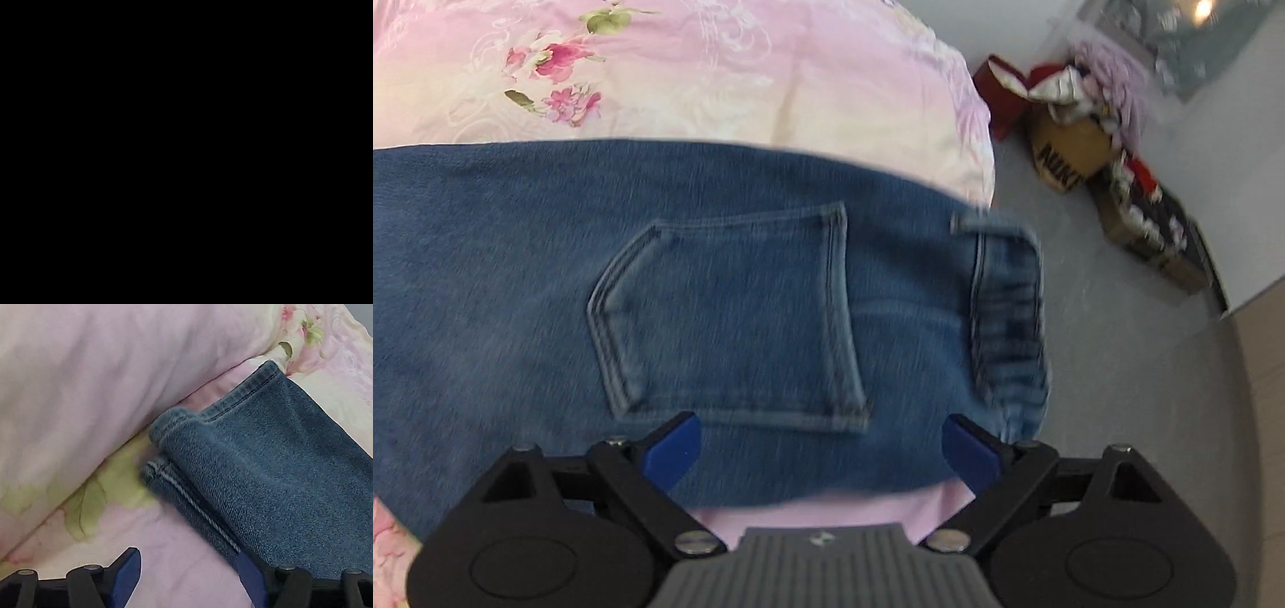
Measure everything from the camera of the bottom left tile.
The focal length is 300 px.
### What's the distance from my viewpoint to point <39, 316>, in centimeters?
13.7 centimeters.

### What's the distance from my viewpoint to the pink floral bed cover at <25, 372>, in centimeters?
12.7 centimeters.

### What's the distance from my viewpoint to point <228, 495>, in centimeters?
20.5 centimeters.

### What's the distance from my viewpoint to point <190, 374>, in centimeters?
24.0 centimeters.

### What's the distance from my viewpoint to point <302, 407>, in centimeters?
28.9 centimeters.

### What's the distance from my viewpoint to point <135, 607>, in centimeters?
16.5 centimeters.

